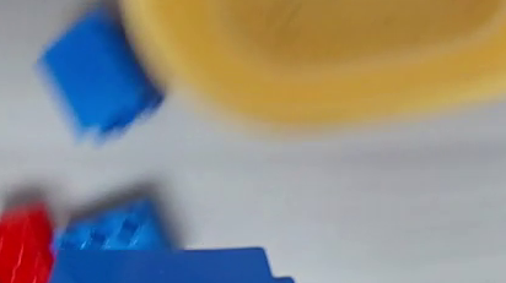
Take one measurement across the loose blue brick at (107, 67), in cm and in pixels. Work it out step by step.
Real size ≈ 3.5 cm
Endpoints: (57, 96), (135, 52)
Size in the image = √((135 - 57)² + (96 - 52)²) = 90 px
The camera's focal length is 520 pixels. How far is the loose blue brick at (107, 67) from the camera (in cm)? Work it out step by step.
Distance = focal length × real size / size in the image = 520 × 3.5 / 90 = 20.2 cm
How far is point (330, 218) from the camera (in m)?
0.199
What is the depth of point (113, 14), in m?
0.224
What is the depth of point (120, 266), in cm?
8.2
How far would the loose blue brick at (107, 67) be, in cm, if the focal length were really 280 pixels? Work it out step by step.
Distance = focal length × real size / size in the image = 280 × 3.5 / 90 = 10.9 cm
